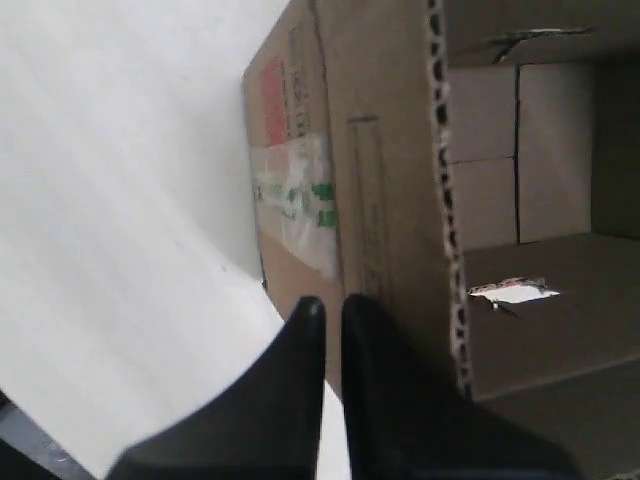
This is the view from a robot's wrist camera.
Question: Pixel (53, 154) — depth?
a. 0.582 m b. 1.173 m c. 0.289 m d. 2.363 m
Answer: c.

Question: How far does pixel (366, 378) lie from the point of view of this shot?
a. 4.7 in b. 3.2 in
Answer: b.

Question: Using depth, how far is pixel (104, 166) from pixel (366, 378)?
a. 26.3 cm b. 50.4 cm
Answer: a.

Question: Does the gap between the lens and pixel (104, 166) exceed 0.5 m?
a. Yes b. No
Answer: b.

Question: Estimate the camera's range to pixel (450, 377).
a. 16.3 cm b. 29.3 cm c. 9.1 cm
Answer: c.

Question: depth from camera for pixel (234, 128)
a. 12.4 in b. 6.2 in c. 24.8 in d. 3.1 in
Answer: a.

